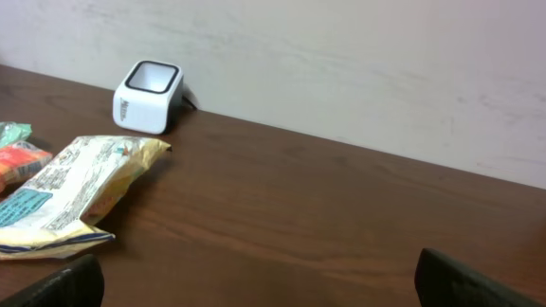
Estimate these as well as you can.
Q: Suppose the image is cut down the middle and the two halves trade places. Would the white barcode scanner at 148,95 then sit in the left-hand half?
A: no
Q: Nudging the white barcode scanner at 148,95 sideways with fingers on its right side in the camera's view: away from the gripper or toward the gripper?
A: away from the gripper
